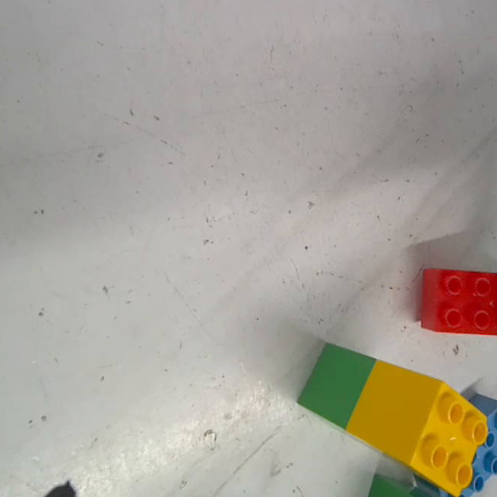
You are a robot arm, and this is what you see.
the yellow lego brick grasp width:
0.031 m
